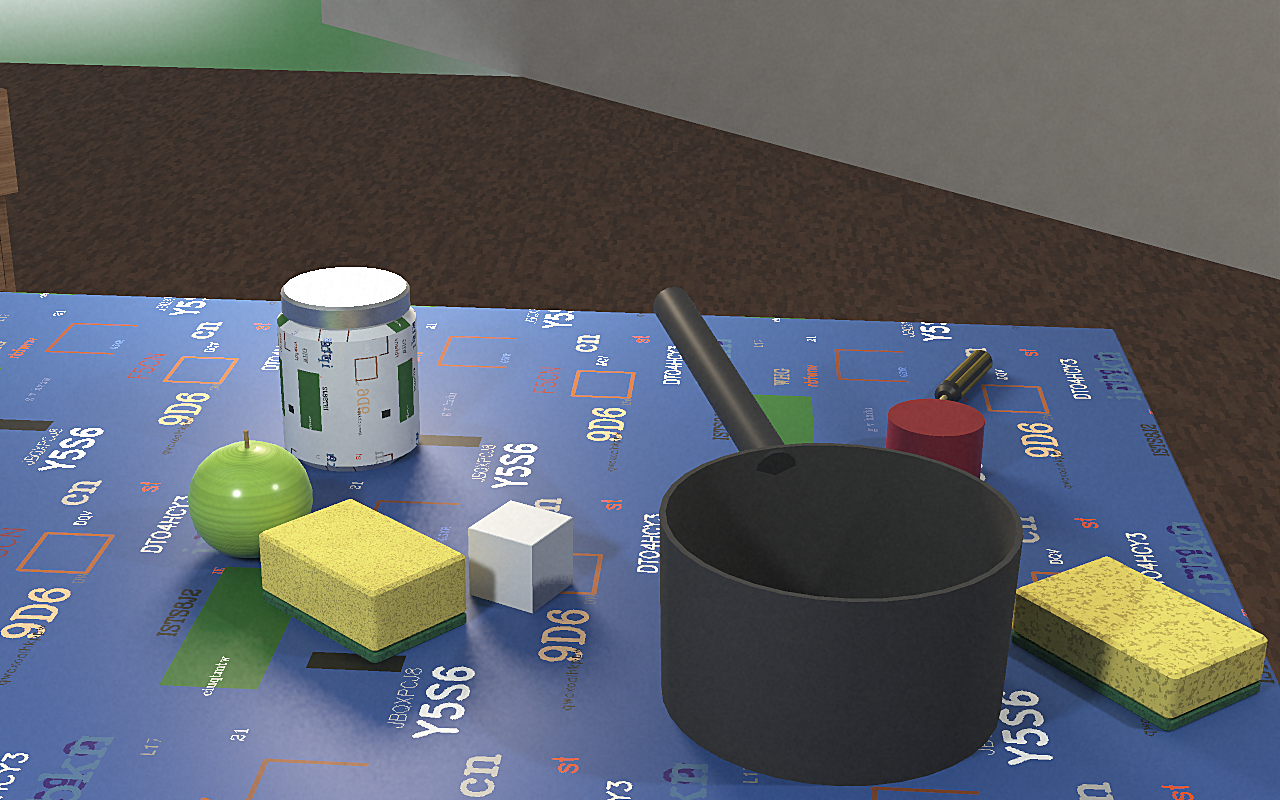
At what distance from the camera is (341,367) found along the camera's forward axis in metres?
1.148

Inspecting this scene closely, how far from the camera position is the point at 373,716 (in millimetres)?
923

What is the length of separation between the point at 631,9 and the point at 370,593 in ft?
14.169

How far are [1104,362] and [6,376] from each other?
2.482 ft

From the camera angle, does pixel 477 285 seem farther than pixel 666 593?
Yes

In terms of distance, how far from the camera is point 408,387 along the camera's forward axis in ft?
3.868

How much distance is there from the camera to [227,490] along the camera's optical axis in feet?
3.407

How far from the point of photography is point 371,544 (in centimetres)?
100.1

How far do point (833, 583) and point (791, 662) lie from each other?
0.168m

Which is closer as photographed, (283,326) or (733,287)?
(283,326)

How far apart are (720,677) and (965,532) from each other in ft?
0.540

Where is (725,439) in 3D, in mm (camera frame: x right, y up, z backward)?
(54, -25, -1232)

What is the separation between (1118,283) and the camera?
3.908 m

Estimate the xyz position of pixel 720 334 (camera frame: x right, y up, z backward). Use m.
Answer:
(0.058, 0.047, -1.408)

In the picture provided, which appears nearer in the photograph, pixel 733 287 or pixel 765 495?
pixel 765 495

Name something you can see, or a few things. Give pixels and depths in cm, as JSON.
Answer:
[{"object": "screwdriver", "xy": [964, 376], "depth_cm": 129.4}, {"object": "block", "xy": [520, 556], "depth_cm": 100.9}]

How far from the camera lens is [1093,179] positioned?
4208 millimetres

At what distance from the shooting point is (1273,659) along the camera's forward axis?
2.522 meters
